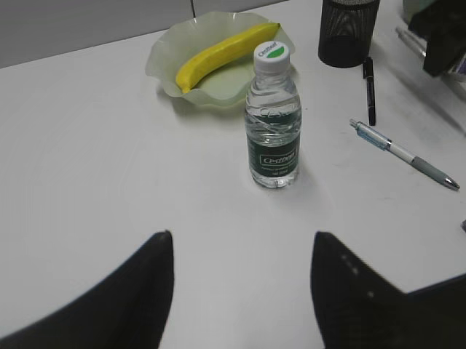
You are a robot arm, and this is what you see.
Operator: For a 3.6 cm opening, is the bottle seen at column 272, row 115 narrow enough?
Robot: No.
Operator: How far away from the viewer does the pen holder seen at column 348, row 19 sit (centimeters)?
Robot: 49.3 cm.
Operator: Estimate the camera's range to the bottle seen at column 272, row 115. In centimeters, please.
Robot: 33.2 cm.
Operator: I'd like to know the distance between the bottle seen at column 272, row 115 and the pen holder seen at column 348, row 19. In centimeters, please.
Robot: 25.2 cm.
